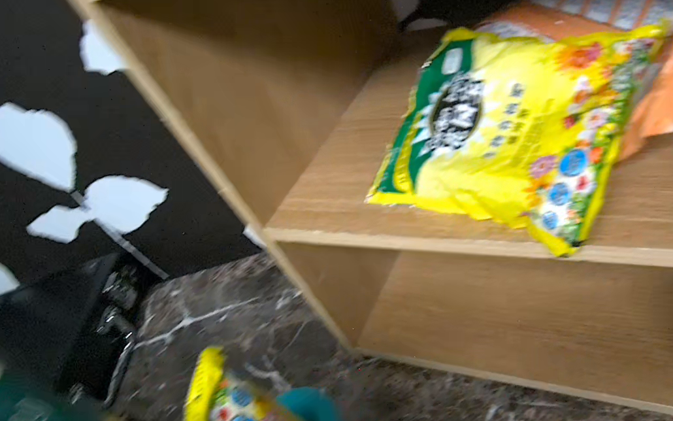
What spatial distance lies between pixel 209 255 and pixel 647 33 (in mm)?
598

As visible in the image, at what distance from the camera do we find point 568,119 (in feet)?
0.687

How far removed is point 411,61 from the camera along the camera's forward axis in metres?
0.418

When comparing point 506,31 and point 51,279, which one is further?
point 51,279

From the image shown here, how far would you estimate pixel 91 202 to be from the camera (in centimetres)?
65.2

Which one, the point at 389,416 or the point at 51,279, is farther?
the point at 51,279

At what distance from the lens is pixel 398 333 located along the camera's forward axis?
1.322 ft

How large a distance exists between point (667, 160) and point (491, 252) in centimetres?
10.3

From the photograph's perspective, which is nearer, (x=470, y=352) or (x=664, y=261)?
(x=664, y=261)

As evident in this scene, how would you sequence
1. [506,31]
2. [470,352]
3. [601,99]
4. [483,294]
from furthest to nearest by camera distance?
[483,294], [470,352], [506,31], [601,99]

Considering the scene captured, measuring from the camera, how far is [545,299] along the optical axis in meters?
0.353

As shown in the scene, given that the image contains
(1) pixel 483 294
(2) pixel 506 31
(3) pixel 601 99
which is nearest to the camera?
(3) pixel 601 99

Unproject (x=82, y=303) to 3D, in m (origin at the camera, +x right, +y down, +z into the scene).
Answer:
(-0.293, 0.111, 0.597)

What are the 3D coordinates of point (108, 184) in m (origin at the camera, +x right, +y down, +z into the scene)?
(-0.268, -0.021, 0.632)

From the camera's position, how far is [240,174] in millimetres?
314

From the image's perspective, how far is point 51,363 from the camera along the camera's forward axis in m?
0.535

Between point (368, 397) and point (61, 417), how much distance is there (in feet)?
0.809

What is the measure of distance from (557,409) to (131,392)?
0.468 meters

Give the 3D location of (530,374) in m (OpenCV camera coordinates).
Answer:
(0.154, 0.121, 0.312)

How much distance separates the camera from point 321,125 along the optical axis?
1.224 feet

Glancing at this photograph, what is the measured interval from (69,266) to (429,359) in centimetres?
57.5

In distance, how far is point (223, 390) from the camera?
217 millimetres

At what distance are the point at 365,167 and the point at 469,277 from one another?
162mm
